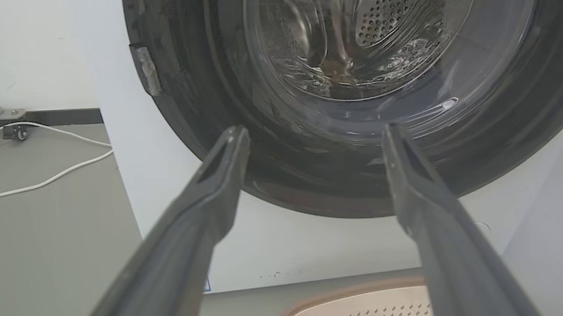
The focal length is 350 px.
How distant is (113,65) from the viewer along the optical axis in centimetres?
34.8

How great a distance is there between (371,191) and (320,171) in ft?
0.24

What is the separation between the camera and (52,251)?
747mm

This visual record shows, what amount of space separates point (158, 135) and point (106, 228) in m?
0.48

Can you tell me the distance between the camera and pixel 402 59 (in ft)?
1.34

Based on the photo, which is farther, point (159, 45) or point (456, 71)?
point (456, 71)

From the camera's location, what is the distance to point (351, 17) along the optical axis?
1.216 ft

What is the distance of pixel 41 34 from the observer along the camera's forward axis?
92.3 centimetres

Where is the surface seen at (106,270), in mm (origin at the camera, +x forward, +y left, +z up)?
(703, 322, -206)

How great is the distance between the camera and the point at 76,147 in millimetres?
1021

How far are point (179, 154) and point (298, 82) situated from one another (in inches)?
6.43

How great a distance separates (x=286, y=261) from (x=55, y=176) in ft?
2.19

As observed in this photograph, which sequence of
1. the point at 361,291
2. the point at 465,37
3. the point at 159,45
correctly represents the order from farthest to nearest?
the point at 361,291
the point at 465,37
the point at 159,45

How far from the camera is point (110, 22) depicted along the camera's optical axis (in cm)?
31.8

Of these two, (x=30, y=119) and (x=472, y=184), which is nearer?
(x=472, y=184)

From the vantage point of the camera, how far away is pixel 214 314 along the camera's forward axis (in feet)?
2.04

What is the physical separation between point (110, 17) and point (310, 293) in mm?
519

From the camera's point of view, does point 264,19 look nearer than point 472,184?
Yes

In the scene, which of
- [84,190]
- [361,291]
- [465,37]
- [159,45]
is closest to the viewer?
[159,45]

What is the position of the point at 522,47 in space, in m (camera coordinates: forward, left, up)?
(0.341, -0.268, 0.122)

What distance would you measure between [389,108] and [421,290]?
26.0cm

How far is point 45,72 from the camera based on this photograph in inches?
39.25

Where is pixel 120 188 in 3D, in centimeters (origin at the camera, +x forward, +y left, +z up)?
(87.8, 38.0, -6.8)
